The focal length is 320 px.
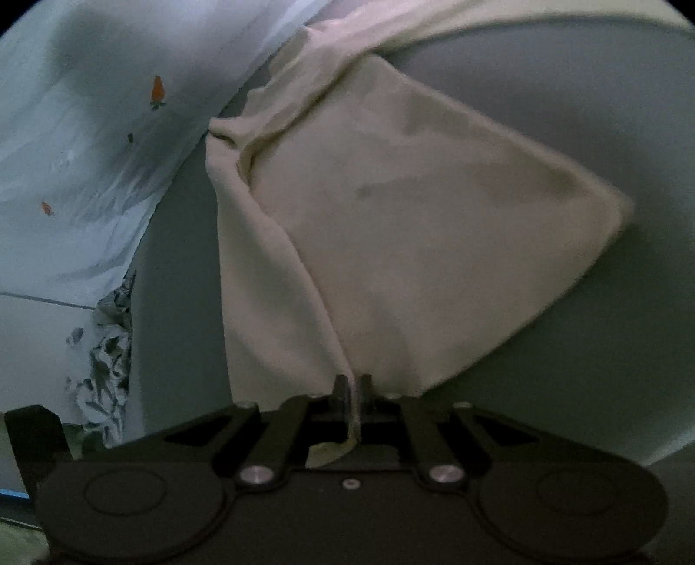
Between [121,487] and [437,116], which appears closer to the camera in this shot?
[121,487]

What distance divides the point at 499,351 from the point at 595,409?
0.05 m

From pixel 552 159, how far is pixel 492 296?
7.7 cm

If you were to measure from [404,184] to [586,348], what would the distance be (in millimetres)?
139

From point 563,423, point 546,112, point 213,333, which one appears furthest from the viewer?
point 213,333

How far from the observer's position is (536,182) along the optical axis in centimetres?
13.2

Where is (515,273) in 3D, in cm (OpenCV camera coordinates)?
(7.2, -1.0, 13.3)

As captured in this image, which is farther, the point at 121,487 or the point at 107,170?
the point at 107,170

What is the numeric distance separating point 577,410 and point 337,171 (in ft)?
0.72

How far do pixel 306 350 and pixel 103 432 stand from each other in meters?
0.76

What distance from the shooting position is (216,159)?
33.1 centimetres

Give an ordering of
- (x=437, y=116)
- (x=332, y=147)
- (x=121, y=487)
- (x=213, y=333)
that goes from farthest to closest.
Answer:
(x=213, y=333)
(x=332, y=147)
(x=437, y=116)
(x=121, y=487)

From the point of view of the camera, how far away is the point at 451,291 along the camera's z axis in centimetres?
15.3

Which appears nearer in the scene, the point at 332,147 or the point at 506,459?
the point at 506,459

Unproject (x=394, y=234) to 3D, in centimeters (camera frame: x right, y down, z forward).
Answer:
(2.2, -3.5, 18.5)

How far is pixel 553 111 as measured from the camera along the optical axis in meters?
0.13

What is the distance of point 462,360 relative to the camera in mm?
138

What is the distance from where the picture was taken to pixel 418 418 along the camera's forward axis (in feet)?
0.26

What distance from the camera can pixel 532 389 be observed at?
0.12 m

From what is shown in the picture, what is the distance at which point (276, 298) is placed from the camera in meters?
0.20

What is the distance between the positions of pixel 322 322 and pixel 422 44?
25.1 cm

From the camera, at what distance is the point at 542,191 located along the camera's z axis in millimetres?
130

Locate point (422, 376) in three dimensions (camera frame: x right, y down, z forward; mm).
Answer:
(29, 36, 137)
